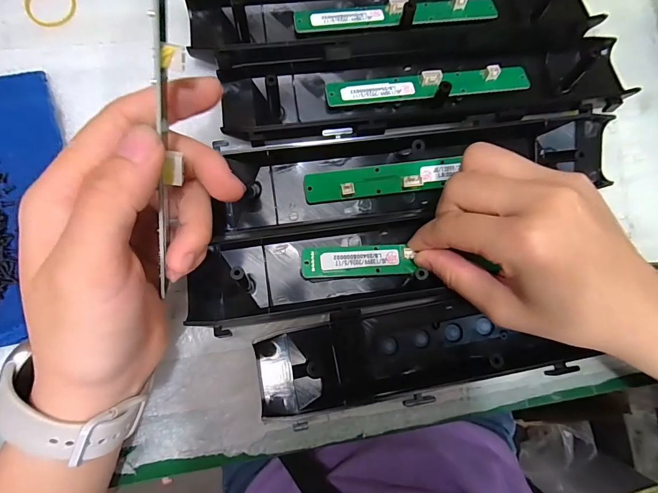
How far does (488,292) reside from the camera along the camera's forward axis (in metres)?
0.20

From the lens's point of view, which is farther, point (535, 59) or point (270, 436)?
point (535, 59)

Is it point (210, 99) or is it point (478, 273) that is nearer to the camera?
point (210, 99)

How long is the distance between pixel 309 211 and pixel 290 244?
26mm

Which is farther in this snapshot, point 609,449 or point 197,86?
point 609,449

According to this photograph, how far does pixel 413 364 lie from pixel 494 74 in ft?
0.66

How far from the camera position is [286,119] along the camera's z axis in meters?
0.25

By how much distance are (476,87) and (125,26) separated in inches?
9.51

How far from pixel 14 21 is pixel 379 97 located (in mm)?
240

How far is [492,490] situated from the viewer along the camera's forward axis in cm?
34.2

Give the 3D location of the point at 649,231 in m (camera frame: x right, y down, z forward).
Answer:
(0.228, -0.011, 0.266)

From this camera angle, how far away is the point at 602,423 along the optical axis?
37.17 inches

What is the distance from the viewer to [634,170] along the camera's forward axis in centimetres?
26.6

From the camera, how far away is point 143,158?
0.13 metres

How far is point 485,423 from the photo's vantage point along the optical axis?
1.411 feet

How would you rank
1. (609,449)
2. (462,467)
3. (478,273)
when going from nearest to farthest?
1. (478,273)
2. (462,467)
3. (609,449)

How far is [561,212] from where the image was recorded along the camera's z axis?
0.540 ft

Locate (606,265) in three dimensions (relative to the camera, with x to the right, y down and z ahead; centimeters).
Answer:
(12.4, 0.8, 16.7)

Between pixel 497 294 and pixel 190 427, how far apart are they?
201mm

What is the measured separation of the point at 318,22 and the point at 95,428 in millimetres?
259

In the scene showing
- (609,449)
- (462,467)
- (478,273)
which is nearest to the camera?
(478,273)

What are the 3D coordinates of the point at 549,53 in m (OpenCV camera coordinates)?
(0.156, -0.136, 0.264)

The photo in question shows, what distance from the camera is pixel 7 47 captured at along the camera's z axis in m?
0.24
